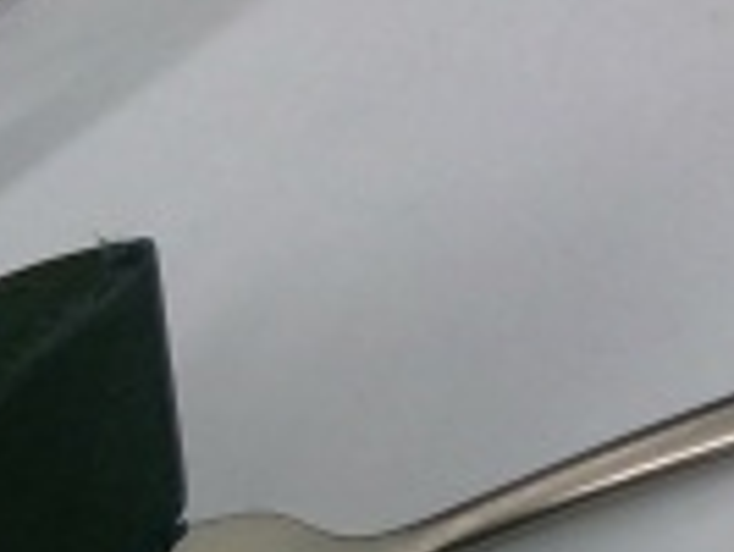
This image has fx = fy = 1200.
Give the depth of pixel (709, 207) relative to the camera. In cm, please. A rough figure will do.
16 cm

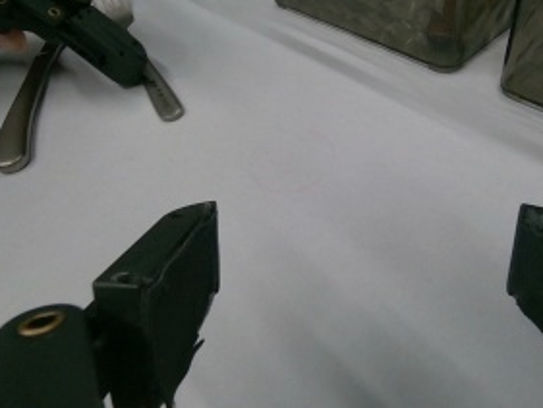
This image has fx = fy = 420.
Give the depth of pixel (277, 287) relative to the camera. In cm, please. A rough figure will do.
15 cm

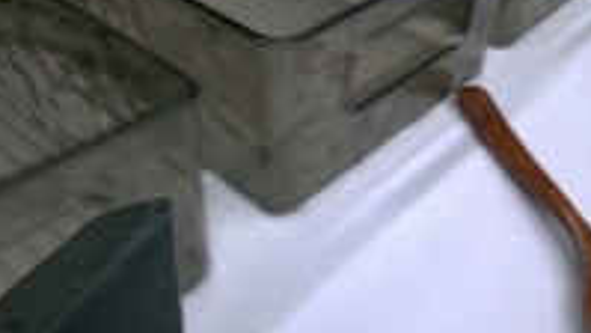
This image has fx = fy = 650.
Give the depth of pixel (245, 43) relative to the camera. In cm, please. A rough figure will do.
21 cm

